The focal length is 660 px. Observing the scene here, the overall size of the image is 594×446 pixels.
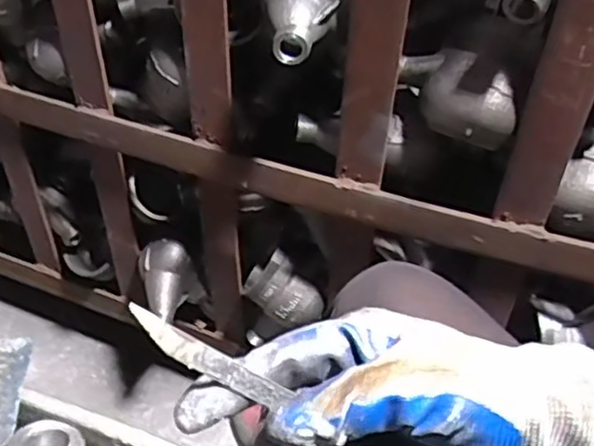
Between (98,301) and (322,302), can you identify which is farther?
(98,301)

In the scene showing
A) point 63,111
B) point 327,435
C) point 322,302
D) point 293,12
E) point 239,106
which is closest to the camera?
point 327,435

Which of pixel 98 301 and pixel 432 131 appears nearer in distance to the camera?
pixel 432 131

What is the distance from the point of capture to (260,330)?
768mm

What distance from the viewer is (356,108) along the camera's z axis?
0.52 m

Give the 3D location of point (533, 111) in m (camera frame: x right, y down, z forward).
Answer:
(0.165, -0.078, 0.464)

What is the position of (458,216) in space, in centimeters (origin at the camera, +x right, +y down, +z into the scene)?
(13.1, -0.6, 54.1)

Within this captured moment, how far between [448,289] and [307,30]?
0.22 m

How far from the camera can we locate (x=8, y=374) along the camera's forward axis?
0.64 m

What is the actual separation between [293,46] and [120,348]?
2.202 ft

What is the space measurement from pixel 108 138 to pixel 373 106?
0.919 feet

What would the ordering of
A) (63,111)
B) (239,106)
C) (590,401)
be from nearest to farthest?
(590,401) → (239,106) → (63,111)

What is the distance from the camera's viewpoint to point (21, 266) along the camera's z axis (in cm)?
90.5

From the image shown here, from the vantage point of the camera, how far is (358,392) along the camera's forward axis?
0.27 m

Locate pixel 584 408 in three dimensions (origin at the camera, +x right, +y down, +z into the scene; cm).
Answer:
(12.2, 7.9, 29.2)

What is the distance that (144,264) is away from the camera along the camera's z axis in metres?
0.76

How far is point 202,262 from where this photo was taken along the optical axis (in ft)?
2.47

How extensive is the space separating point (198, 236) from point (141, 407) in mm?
340

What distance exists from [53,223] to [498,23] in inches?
23.46

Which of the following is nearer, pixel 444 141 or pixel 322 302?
pixel 444 141

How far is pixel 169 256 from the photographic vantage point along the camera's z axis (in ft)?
2.44

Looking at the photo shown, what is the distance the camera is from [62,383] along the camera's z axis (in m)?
0.94

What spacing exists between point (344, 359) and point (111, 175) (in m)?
0.47
